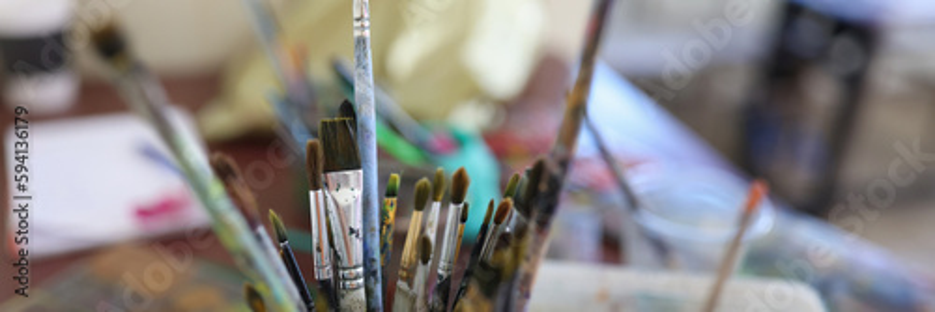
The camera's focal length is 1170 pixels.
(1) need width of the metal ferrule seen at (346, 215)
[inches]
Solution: 0.6 in
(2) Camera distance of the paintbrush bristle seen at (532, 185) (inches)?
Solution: Depth: 22.3 in.
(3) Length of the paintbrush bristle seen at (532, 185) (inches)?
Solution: 1.1 in.
